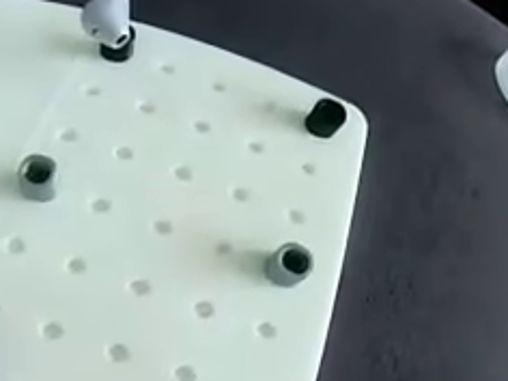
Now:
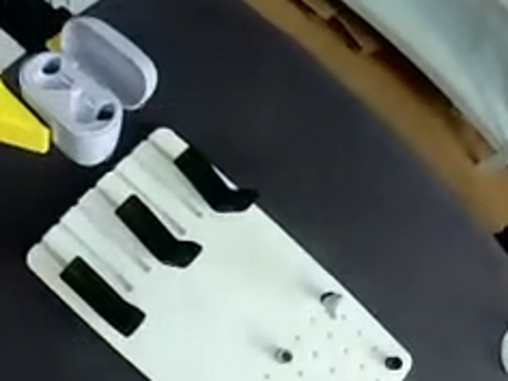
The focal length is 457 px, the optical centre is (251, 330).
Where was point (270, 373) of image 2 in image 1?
[22, 235]
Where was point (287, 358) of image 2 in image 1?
[47, 177]
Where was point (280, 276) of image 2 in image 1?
[4, 45]
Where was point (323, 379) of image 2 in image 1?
[171, 201]
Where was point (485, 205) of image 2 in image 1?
hidden
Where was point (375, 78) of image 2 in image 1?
out of view
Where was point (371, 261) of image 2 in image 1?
out of view
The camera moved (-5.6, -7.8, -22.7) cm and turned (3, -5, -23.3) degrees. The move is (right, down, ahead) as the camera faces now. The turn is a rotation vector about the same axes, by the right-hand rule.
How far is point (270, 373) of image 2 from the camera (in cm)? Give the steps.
In image 1: (22, 235)
Lens distortion: too large to triangulate
Estimated depth ≈ 35.4 cm
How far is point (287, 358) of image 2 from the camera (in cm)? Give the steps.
In image 1: (47, 177)
Lens distortion: too large to triangulate
Estimated depth ≈ 35.1 cm
